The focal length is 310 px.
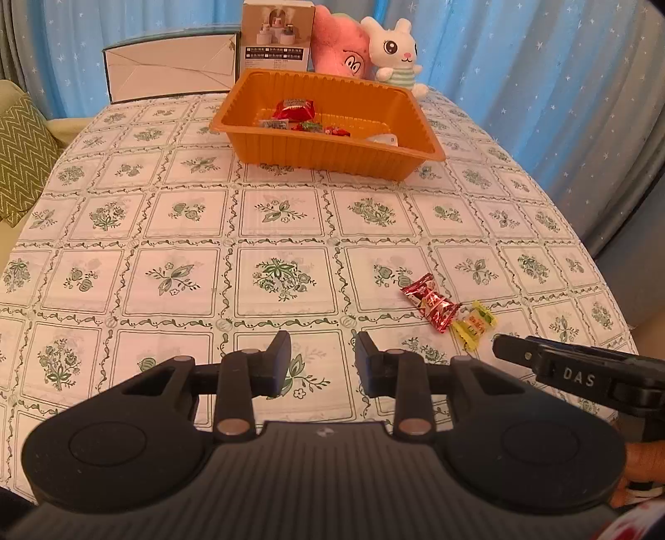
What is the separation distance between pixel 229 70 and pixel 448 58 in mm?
619

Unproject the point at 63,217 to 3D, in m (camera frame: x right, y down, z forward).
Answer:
(-0.313, -0.054, 0.271)

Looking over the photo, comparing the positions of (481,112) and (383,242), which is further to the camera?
(481,112)

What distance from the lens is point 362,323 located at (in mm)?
252

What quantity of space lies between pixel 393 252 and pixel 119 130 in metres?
0.465

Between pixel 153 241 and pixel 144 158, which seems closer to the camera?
pixel 153 241

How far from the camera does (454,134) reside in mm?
519

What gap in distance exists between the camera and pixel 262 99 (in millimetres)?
446

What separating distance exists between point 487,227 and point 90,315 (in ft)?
1.474

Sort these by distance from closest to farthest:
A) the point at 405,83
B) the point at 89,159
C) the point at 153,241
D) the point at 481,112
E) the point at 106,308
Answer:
the point at 106,308, the point at 153,241, the point at 89,159, the point at 405,83, the point at 481,112

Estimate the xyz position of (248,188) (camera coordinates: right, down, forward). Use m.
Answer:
(-0.086, -0.084, 0.340)

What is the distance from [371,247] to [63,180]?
1.394 feet

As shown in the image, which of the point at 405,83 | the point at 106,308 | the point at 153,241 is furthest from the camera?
the point at 405,83

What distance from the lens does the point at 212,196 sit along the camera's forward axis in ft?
1.062

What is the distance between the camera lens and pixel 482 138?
0.536 m

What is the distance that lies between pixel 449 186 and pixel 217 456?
0.431 meters

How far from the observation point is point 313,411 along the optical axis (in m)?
0.201

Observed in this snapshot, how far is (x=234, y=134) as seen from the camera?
31.5cm

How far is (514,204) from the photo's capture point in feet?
1.335

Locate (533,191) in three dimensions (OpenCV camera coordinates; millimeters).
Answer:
(372, -127, 450)

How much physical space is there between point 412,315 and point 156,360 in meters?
0.216

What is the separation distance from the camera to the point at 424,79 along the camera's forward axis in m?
0.738

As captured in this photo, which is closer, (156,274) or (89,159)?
(156,274)
